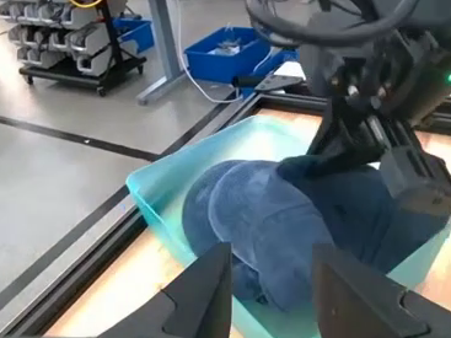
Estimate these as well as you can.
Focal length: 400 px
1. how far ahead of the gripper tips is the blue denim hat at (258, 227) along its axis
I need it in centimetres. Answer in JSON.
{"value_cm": 17.2}
